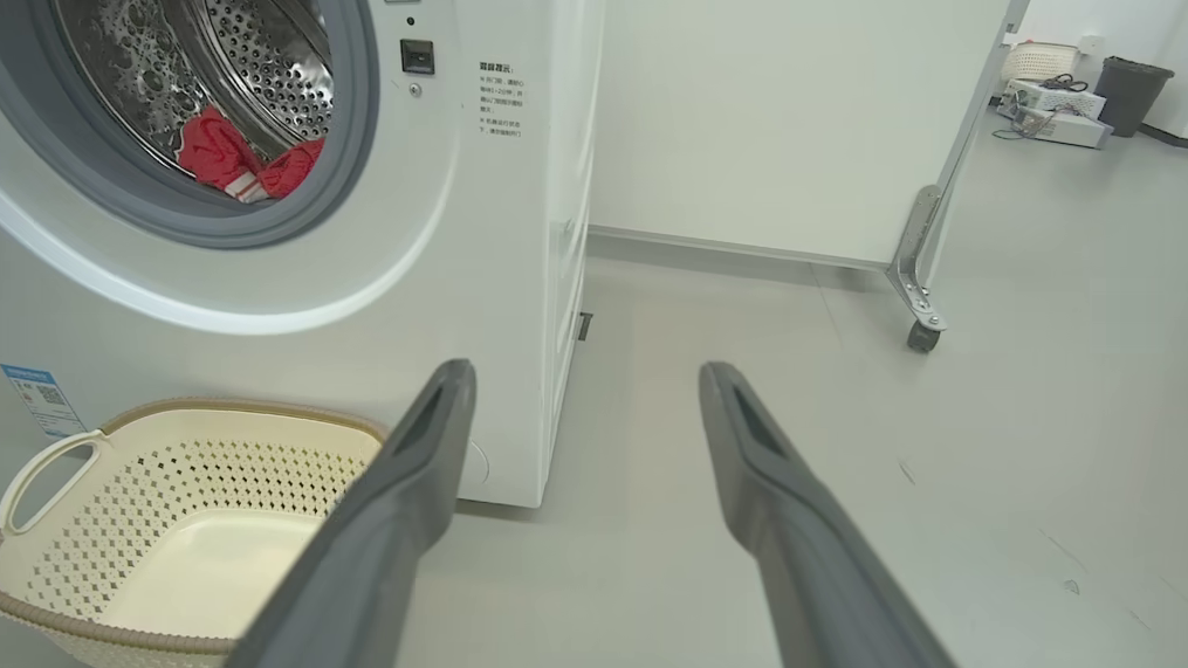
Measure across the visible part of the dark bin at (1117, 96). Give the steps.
Real size ≈ 21.3 cm
Edge pixels: (1095, 91), (1151, 105)
Apparent size = √((1151 − 1095)² + (105 − 91)²) = 58 px
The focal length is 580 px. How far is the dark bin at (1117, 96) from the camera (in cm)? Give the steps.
Depth = focal length × real size ÷ apparent size = 580 × 21.3 ÷ 58 = 213.0 cm
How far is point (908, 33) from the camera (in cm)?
79.0
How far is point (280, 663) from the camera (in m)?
0.049
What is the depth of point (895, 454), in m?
0.714
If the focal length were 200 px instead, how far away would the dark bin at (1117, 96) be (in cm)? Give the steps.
Depth = focal length × real size ÷ apparent size = 200 × 21.3 ÷ 58 = 73.4 cm
